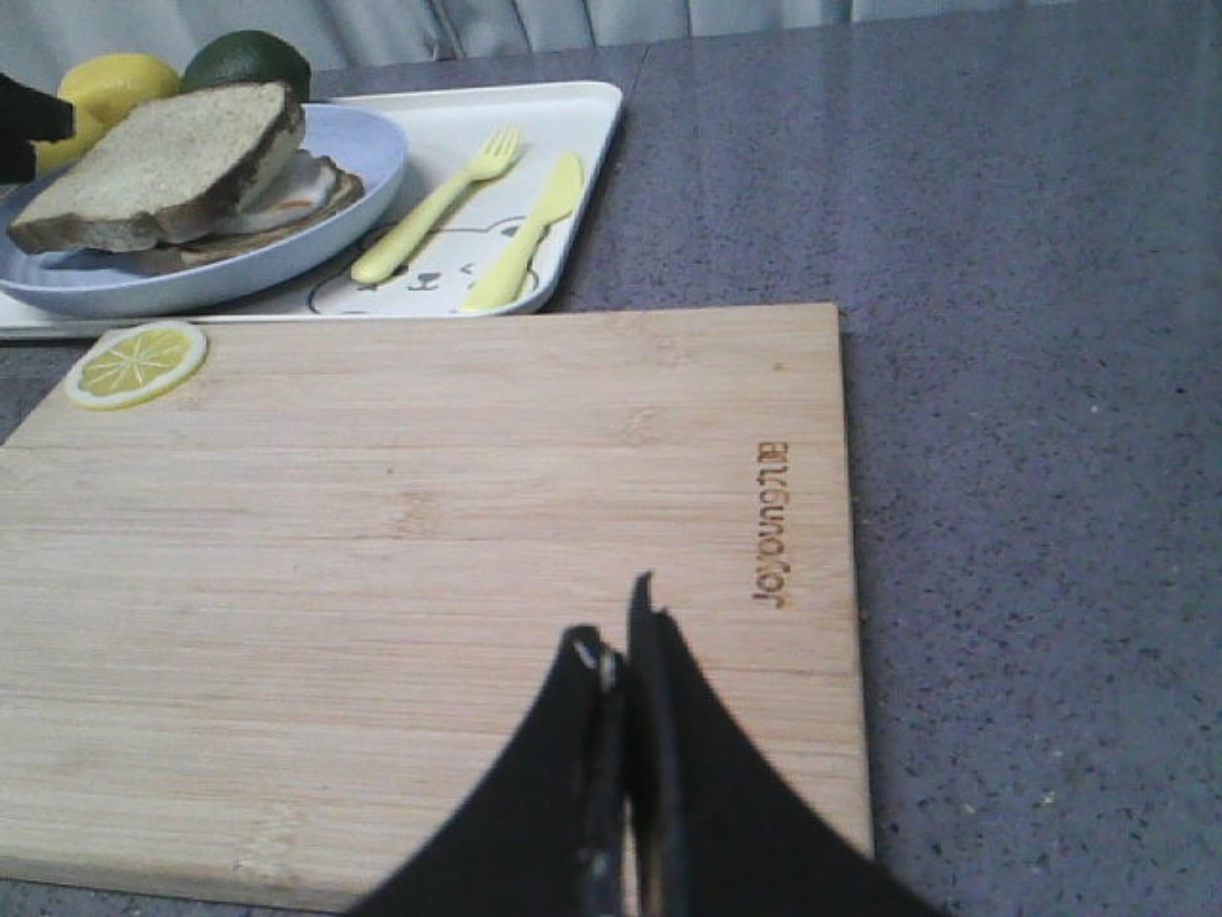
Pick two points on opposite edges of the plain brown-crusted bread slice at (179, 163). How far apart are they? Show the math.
Real span ≈ 13.2 cm
Endpoints: (66, 247), (285, 86)
Span in pixels = √((285 − 66)² + (247 − 86)²) = 272 px
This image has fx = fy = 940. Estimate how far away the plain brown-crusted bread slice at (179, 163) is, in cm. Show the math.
Depth = focal length × real span ÷ span in pixels = 940 × 13.2 ÷ 272 = 45.6 cm
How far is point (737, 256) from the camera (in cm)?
43.9
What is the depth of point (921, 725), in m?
0.248
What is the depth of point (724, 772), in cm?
7.9
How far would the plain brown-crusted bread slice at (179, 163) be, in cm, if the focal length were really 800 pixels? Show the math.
Depth = focal length × real span ÷ span in pixels = 800 × 13.2 ÷ 272 = 38.8 cm
